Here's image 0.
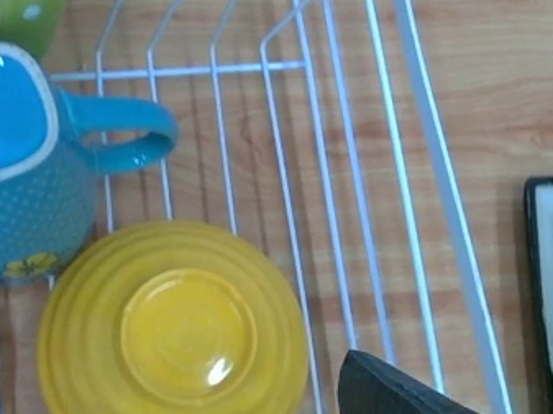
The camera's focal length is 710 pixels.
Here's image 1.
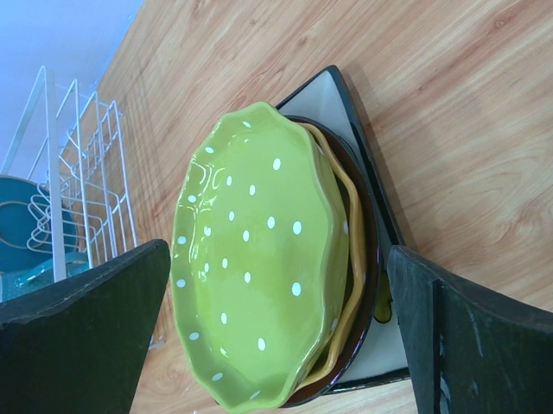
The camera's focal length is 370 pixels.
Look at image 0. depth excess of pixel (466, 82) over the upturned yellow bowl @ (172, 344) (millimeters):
172
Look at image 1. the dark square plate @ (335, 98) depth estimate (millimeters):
256
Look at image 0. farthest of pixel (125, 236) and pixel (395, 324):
pixel (395, 324)
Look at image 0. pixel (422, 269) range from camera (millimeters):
392
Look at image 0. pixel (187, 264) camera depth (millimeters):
294
